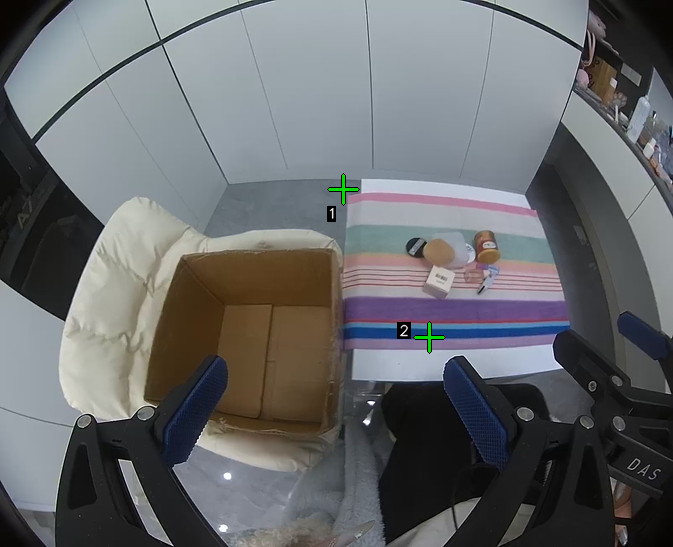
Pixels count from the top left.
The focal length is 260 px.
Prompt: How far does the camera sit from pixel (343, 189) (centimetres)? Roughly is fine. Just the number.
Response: 132

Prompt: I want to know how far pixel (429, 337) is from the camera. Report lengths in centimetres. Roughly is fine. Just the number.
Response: 49

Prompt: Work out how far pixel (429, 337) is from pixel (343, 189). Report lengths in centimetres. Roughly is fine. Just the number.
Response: 104

